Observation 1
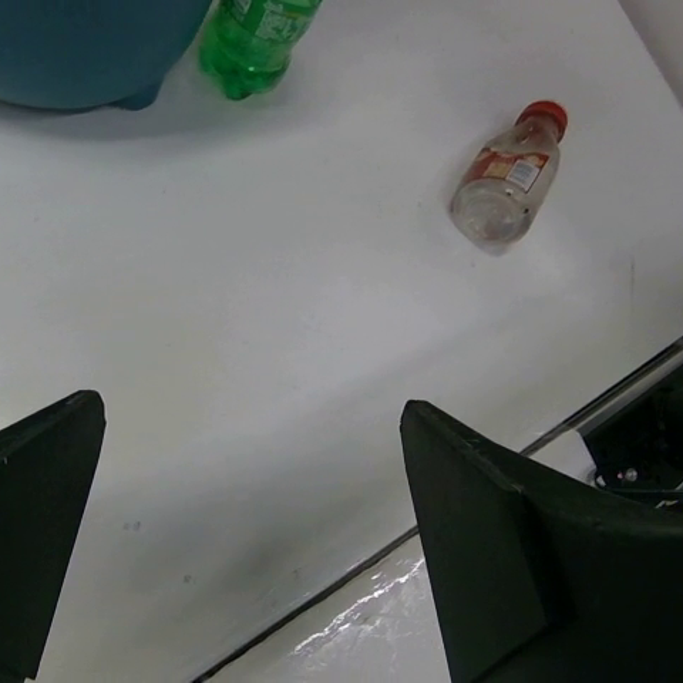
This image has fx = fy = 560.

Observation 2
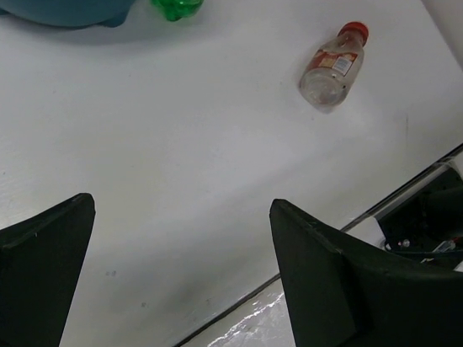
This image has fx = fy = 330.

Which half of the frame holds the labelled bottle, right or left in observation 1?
right

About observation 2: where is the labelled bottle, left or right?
right

